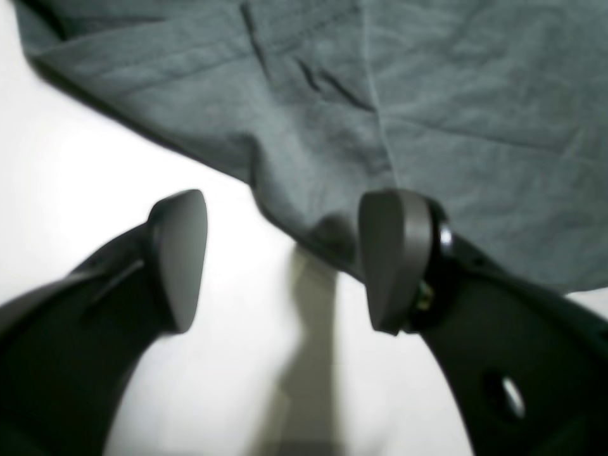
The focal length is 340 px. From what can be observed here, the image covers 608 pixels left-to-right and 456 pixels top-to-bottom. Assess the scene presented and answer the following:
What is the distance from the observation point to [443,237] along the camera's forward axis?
0.265ft

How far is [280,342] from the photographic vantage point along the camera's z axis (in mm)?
128

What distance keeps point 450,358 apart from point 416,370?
0.271 ft

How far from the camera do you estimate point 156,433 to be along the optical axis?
10.9 cm

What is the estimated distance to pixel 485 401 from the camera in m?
0.073

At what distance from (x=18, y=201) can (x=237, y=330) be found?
7.8cm

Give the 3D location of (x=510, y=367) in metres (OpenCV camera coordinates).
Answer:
(0.040, 0.027, 0.067)

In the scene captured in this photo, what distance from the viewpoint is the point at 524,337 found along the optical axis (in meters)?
0.064

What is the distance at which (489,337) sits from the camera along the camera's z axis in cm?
7.1

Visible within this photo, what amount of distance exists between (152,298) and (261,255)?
47mm

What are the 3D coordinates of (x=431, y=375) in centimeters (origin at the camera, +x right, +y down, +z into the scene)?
(5.9, 6.8, 16.0)

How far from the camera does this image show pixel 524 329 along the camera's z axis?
6.4cm

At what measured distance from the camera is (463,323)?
0.254 ft

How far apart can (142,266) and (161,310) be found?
0.047 feet

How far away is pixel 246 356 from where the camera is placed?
0.123 m

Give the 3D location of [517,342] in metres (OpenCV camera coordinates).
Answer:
(0.040, 0.021, 0.065)

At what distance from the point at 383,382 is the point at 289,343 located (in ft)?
0.161

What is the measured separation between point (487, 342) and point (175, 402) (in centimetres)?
9.6
